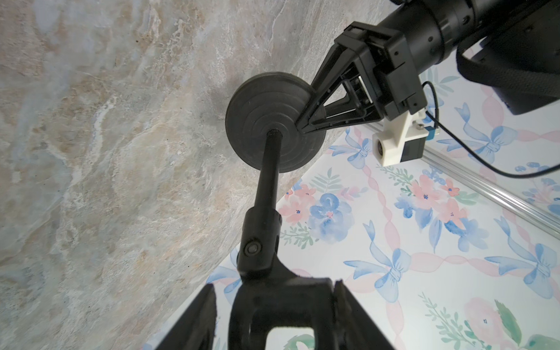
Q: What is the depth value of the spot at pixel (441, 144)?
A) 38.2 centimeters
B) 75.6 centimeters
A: B
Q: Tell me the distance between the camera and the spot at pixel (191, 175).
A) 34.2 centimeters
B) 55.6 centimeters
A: A
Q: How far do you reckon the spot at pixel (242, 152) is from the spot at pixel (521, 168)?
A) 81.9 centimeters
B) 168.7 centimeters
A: A
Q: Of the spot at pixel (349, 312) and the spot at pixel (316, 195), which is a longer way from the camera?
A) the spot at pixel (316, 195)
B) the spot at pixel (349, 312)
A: A
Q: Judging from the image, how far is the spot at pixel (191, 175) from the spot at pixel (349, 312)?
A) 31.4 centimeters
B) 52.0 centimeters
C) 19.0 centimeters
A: A
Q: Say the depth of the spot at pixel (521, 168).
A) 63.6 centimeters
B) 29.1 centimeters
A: A
